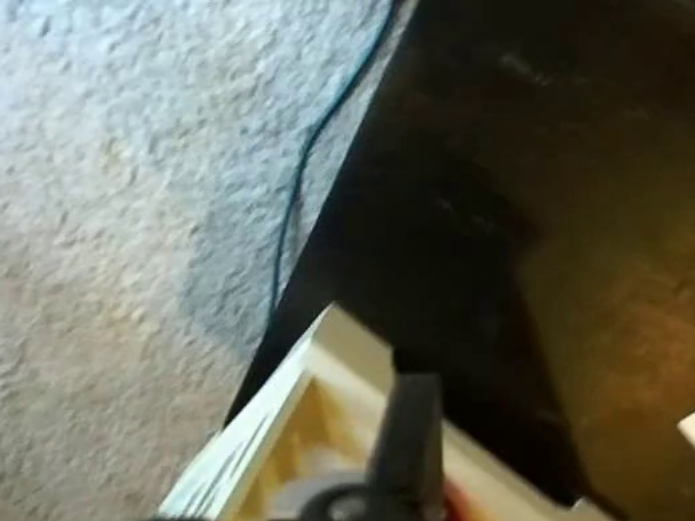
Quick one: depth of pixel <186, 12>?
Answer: 71.9 cm.
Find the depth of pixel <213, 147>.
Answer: 75.3 cm.
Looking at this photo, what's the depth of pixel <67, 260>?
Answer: 82.3 cm.
